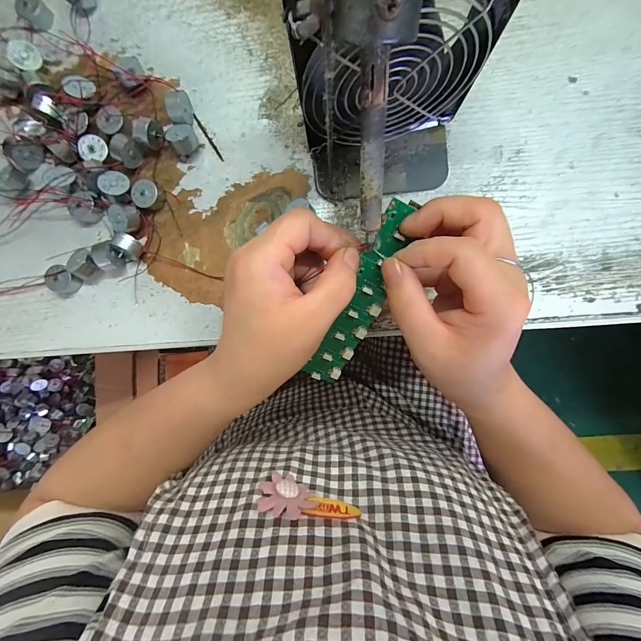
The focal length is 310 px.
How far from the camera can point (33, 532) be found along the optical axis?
20.3 centimetres

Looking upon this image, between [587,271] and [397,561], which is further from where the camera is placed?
[587,271]

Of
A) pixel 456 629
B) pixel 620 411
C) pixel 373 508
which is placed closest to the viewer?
pixel 456 629

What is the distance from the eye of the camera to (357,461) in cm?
22.9

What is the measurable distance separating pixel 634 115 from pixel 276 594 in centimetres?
41.8

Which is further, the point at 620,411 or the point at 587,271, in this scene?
the point at 620,411

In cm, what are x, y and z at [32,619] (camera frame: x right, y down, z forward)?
(-14.8, 15.4, 16.0)

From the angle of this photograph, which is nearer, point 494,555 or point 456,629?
point 456,629

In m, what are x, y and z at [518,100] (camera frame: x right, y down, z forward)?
(0.163, -0.180, 0.255)

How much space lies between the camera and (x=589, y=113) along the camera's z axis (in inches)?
9.94

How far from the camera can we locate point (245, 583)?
0.158m

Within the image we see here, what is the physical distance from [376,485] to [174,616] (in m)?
0.127

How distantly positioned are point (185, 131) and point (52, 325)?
0.683 ft

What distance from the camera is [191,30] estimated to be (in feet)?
0.906

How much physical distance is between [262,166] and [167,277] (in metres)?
0.128

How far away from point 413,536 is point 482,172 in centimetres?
27.4

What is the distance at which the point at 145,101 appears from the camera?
272mm

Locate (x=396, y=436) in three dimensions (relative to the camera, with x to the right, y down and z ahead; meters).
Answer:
(0.070, 0.107, 0.286)

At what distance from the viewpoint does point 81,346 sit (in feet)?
0.910

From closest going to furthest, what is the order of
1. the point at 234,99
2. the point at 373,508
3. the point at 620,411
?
the point at 373,508, the point at 234,99, the point at 620,411

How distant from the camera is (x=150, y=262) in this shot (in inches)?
10.82

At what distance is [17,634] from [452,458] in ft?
0.920

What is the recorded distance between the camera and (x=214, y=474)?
215mm
